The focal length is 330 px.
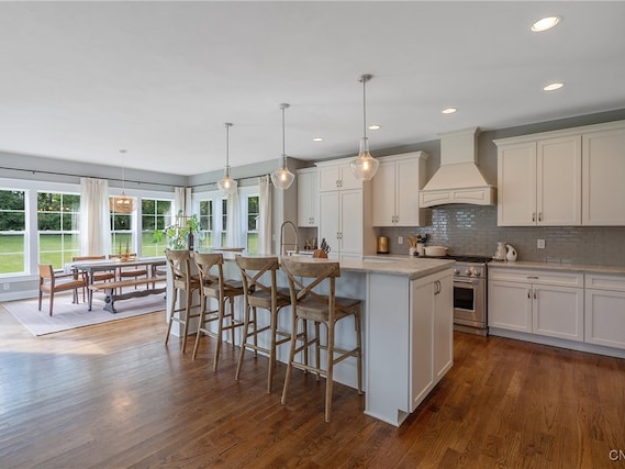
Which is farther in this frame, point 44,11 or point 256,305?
point 256,305

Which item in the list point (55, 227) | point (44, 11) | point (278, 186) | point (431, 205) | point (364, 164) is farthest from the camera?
point (55, 227)

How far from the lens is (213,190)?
769 centimetres

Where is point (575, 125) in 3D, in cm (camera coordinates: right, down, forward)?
(305, -127, 398)

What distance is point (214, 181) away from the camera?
25.2ft

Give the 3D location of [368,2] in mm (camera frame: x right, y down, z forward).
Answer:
(318, -1329, 1919)

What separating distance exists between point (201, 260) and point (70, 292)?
4.96m

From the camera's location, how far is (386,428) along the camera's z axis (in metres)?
2.22

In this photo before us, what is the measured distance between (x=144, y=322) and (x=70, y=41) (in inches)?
137

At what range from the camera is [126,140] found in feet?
15.9

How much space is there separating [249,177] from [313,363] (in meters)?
4.60

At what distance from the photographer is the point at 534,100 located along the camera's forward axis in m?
3.49

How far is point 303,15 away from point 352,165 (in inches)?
50.5

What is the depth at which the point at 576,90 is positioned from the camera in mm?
3258

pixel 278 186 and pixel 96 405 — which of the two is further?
pixel 278 186

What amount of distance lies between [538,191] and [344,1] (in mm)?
3358

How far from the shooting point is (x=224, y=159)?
6.38 meters

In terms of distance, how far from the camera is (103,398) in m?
2.51

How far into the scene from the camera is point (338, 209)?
5.45m

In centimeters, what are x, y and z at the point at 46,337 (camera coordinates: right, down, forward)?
(-315, 122, 384)

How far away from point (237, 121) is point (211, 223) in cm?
427

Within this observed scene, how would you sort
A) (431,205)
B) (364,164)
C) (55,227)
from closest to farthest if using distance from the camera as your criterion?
(364,164) < (431,205) < (55,227)

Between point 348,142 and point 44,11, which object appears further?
point 348,142
